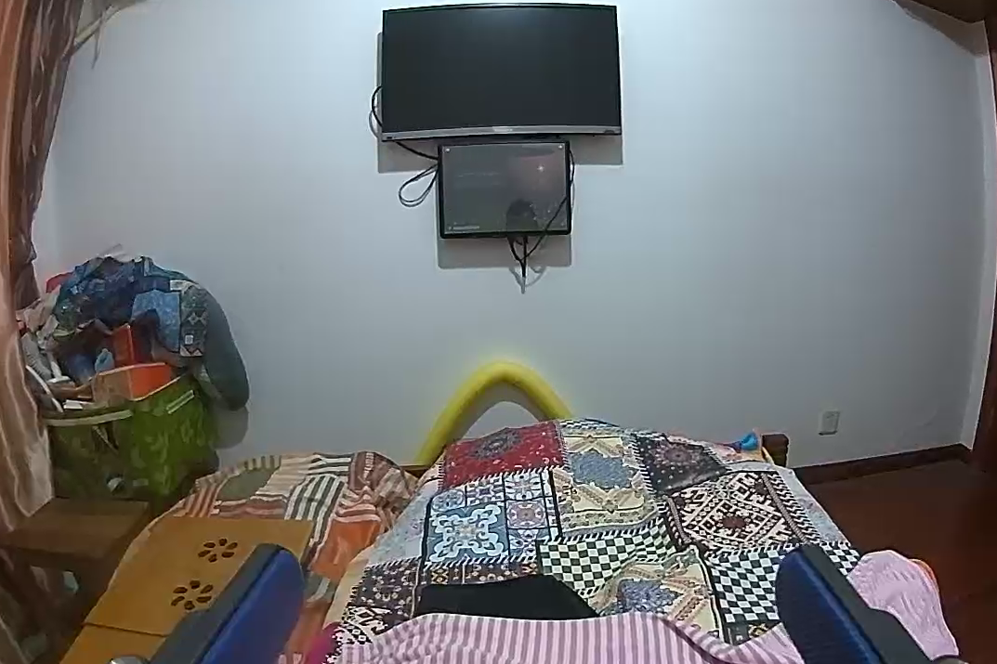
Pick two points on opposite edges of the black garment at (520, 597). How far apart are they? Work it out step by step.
Physical span ≈ 21.9 cm
Edge pixels: (417, 597), (581, 597)
Span in the image = 581 - 417 = 164 px
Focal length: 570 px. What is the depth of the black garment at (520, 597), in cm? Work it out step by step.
Distance = focal length * physical span / span in the image = 570 * 21.9 / 164 = 76.1 cm
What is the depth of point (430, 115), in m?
1.530
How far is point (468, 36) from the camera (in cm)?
146.9
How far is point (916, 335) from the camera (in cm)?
196.6
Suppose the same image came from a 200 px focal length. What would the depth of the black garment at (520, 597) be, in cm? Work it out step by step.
Distance = focal length * physical span / span in the image = 200 * 21.9 / 164 = 26.7 cm
